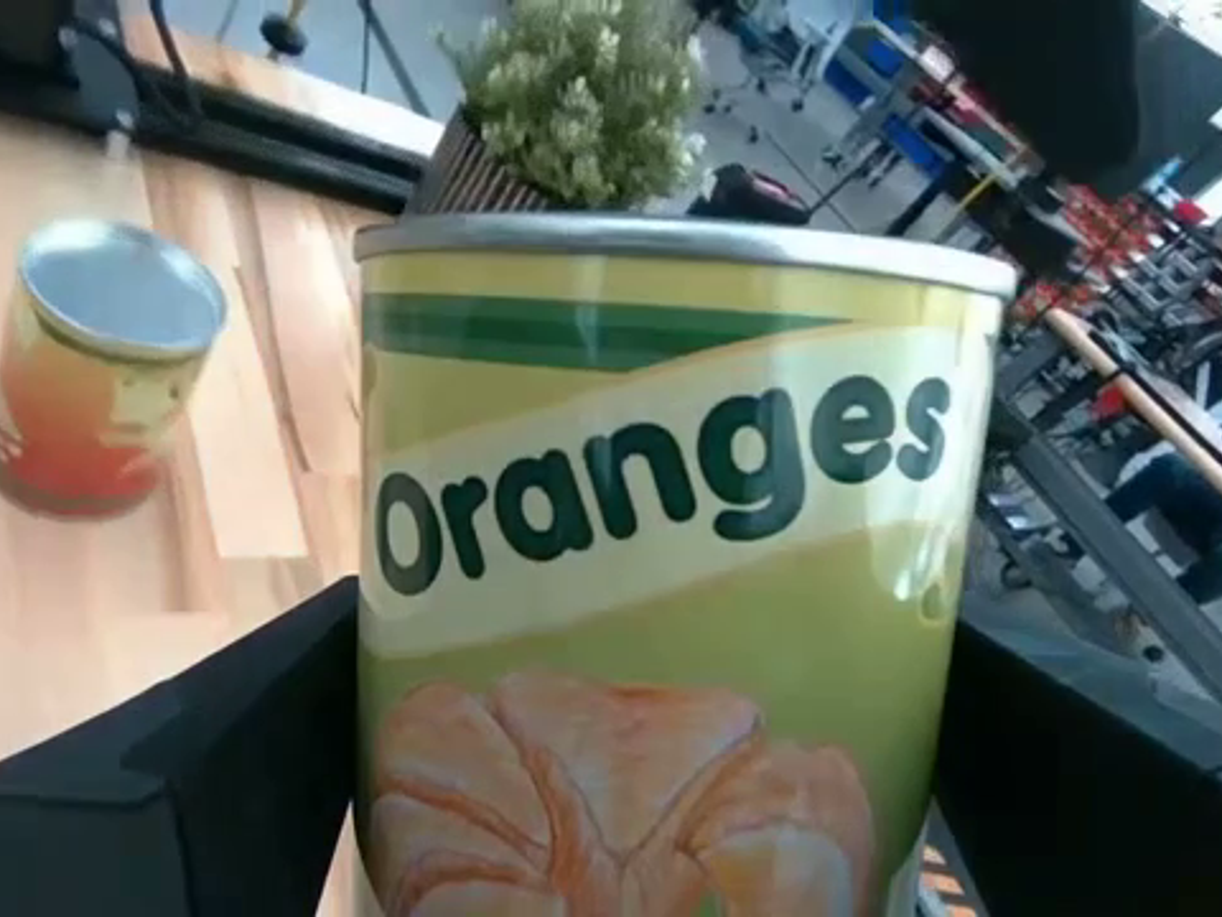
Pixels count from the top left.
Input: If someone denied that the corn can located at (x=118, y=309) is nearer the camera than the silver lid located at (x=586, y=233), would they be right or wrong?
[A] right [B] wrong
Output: A
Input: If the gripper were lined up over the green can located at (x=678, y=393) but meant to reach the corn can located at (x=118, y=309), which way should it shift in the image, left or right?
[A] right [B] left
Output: B
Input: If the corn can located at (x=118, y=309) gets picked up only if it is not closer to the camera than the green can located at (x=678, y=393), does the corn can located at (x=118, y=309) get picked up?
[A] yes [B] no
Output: A
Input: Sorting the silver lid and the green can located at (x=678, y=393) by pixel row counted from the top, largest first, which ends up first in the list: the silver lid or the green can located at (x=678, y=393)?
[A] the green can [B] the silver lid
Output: A
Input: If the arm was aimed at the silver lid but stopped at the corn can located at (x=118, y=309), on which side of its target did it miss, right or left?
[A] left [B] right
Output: A
